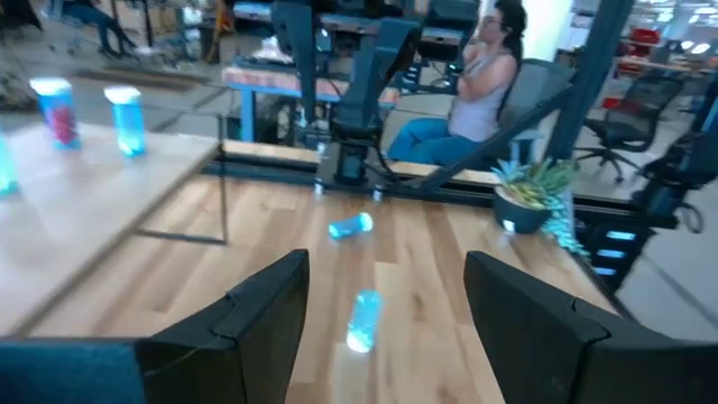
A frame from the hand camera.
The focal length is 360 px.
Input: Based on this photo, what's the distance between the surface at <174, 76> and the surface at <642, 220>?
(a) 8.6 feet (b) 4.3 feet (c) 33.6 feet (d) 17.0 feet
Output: d
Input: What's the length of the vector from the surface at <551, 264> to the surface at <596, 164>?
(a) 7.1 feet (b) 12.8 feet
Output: b
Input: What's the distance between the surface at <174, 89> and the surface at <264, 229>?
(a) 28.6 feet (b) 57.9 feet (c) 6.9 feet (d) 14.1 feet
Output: d
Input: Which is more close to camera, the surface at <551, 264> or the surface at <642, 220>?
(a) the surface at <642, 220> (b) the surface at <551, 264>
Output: b
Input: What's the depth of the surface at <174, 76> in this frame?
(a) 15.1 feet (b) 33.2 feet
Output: a
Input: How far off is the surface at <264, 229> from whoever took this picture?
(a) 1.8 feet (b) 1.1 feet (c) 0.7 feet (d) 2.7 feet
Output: a
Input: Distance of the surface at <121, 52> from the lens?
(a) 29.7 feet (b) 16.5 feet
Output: b
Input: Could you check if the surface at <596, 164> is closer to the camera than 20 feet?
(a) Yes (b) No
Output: a
